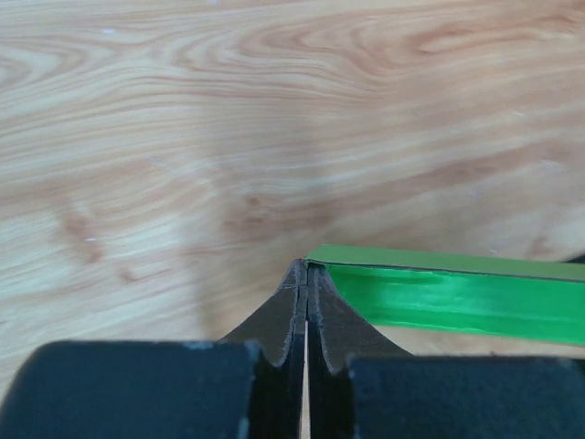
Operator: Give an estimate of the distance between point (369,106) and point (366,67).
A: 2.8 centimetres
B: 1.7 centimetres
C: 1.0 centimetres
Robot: A
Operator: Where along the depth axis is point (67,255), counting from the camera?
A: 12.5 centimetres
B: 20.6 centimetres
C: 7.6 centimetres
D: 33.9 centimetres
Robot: B
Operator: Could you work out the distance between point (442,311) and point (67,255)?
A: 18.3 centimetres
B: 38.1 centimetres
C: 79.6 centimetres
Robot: A
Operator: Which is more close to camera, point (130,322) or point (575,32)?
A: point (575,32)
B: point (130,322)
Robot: B
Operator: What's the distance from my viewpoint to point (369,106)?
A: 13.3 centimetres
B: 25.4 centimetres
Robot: B
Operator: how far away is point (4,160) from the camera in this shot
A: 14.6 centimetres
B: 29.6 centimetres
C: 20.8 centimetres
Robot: C
